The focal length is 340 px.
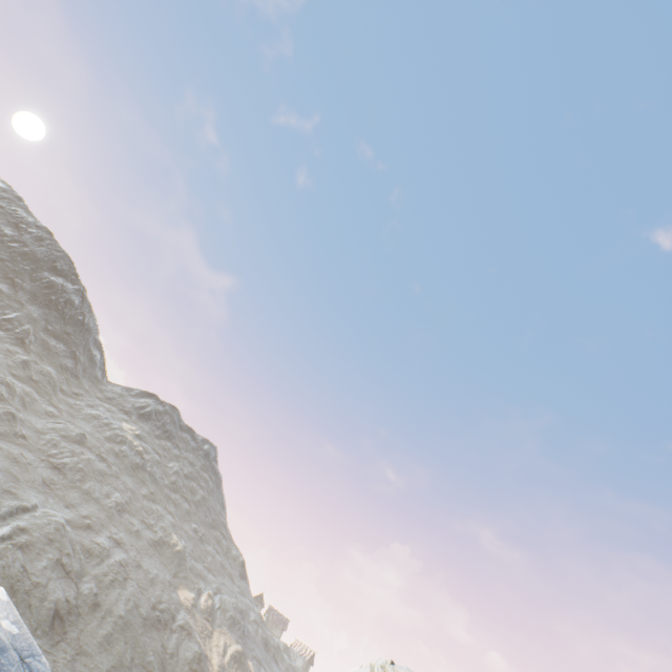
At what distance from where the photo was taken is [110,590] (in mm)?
32438

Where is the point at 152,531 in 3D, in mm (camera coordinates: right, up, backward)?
(-28953, -30944, -53094)

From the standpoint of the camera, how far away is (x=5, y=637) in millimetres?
10398

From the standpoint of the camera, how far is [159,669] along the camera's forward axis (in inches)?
1225

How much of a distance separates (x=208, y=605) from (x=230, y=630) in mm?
4964

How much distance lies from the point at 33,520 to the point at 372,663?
1436 inches

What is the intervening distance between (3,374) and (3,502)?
28.5 meters

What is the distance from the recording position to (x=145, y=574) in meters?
41.1

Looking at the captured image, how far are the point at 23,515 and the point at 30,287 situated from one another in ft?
192

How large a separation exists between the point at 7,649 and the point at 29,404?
5262 centimetres

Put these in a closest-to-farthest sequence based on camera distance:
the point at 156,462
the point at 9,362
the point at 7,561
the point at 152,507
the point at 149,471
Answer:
1. the point at 7,561
2. the point at 9,362
3. the point at 152,507
4. the point at 149,471
5. the point at 156,462

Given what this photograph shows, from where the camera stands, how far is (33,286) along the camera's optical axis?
70062mm

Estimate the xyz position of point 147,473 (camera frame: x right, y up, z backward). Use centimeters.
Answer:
(-3842, -2794, -6850)

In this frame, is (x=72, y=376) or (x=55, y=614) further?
(x=72, y=376)

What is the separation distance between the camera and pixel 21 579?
78.8ft

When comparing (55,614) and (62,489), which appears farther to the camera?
(62,489)

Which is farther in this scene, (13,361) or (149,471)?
(149,471)

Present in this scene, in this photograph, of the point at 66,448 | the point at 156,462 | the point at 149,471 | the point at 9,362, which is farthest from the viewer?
the point at 156,462

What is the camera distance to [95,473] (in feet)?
162

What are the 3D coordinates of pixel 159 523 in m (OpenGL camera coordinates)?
(-30.24, -32.04, -57.44)

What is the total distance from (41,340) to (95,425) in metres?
20.5

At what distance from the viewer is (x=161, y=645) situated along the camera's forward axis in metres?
34.3

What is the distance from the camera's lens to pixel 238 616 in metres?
53.8
